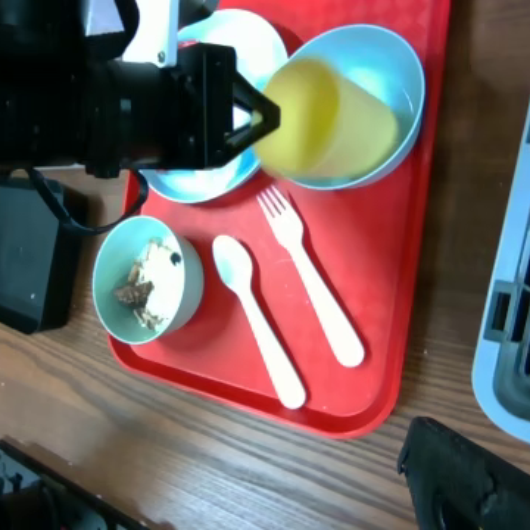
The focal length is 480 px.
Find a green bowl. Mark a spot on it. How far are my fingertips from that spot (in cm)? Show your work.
Where the fingertips would meet: pixel (195, 439), depth ≈ 9.5 cm
Green bowl: pixel (140, 228), depth ≈ 47.6 cm
Ahead = object depth - fingertip depth = 47.6 - 9.5 = 38.1 cm
Right of the fingertips ≈ -5.6 cm
Down from the fingertips ≈ -7.0 cm
Total distance = √(ahead² + right² + down²) = √(38.1² + (-5.6)² + (-7.0)²) = 39.1 cm
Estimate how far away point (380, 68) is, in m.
0.35
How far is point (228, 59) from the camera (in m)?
0.25
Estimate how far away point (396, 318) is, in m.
0.34
